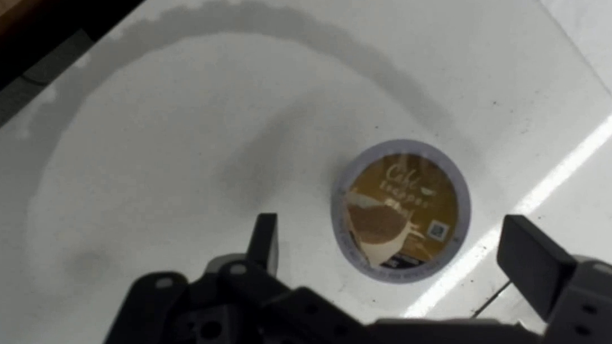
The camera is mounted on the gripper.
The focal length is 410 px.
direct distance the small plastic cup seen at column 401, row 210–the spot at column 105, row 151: 12.5 centimetres.
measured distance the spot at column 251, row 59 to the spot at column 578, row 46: 15.4 centimetres.
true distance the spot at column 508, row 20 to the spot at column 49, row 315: 24.3 centimetres.
